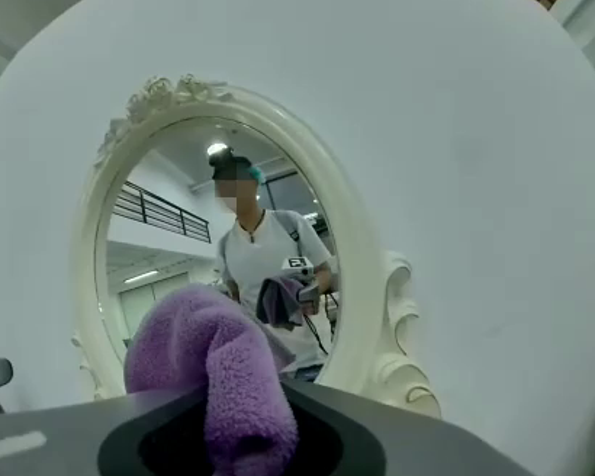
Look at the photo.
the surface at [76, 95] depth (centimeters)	37
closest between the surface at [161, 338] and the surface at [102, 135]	surface at [161, 338]
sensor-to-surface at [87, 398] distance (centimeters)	26
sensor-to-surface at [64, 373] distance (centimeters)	26
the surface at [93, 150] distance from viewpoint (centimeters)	33
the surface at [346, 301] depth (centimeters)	30
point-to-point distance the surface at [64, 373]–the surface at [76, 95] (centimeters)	75
